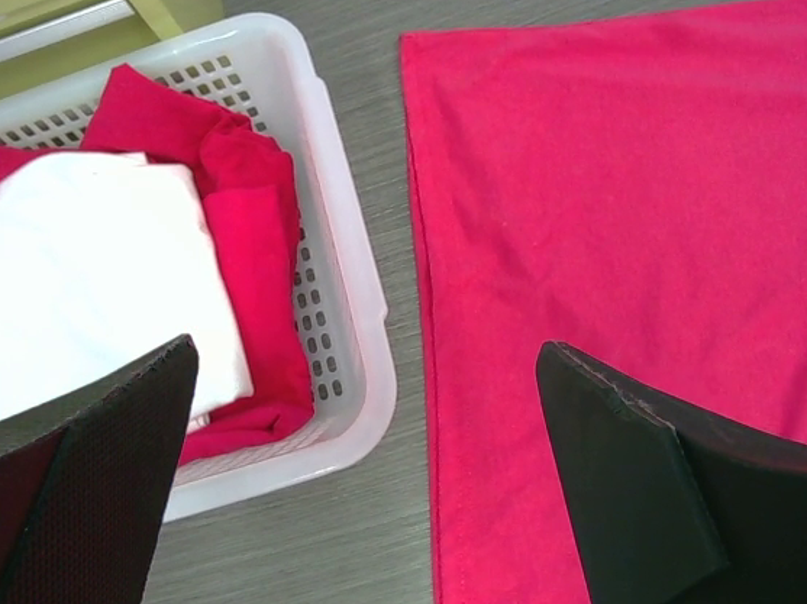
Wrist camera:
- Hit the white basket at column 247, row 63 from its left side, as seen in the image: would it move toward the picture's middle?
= yes
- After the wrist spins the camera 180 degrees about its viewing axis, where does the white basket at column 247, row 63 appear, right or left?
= right
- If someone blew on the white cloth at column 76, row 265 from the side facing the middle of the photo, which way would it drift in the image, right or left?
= left
